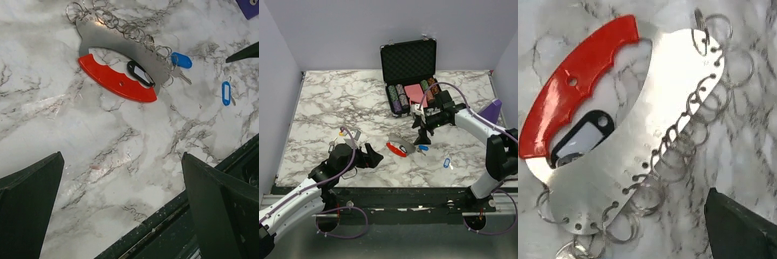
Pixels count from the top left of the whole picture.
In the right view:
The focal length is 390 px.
In reality, the black tag at (583,135) is 2 centimeters wide.
From where the picture was taken, the black tag at (583,135) is about 25 centimeters away.
At its longest, the black tag at (583,135) measures roughly 5 centimeters.
